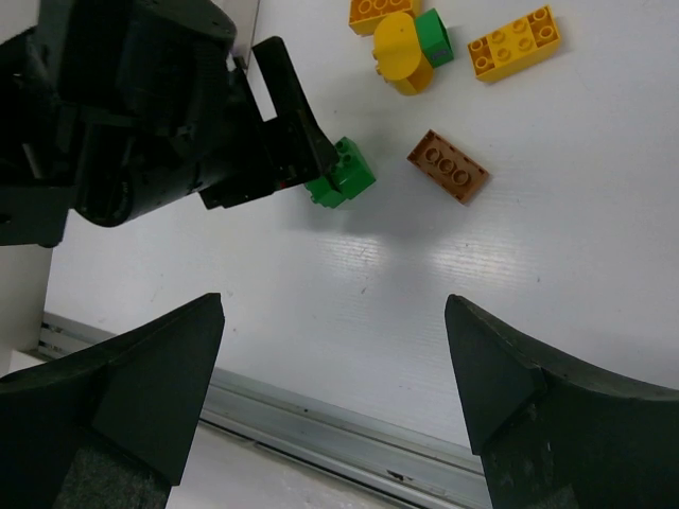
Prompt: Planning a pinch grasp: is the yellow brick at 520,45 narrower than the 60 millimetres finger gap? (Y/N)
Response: Y

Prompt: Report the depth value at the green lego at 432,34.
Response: Roughly 335 millimetres

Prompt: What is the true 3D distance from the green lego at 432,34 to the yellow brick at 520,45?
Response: Roughly 69 millimetres

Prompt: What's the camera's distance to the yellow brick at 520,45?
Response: Roughly 311 millimetres

